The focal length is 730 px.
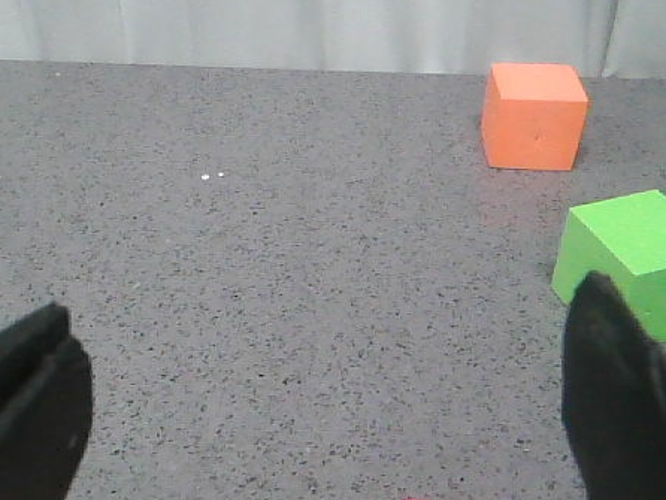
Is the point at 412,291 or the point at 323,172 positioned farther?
the point at 323,172

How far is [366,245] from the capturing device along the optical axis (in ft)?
1.592

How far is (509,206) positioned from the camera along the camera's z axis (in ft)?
1.702

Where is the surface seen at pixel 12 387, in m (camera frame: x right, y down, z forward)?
(-0.035, 0.015, 0.083)

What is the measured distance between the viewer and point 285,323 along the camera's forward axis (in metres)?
0.430

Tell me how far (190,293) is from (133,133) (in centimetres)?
20.3

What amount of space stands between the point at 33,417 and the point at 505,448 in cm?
31.5

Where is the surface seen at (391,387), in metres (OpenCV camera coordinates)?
(0.031, 0.073, 0.395)

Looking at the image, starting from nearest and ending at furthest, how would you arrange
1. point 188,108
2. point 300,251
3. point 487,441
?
point 487,441, point 300,251, point 188,108

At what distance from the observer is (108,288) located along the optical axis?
45.3 cm

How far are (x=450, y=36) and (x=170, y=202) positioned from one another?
0.309 meters

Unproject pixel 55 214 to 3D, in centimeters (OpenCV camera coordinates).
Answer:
(-19.1, -2.5, 51.1)

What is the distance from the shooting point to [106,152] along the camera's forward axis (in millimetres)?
572

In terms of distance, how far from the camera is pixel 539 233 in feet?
1.624

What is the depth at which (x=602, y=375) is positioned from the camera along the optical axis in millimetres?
95

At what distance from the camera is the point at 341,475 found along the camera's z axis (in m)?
0.355

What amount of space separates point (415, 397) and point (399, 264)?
0.347 feet

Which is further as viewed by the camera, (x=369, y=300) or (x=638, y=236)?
(x=369, y=300)

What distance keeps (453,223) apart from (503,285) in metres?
0.067

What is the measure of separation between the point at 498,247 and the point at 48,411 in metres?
0.421

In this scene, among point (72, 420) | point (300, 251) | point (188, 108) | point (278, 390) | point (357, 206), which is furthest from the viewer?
point (188, 108)

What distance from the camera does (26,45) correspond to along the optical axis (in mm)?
689

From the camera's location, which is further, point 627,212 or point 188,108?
point 188,108
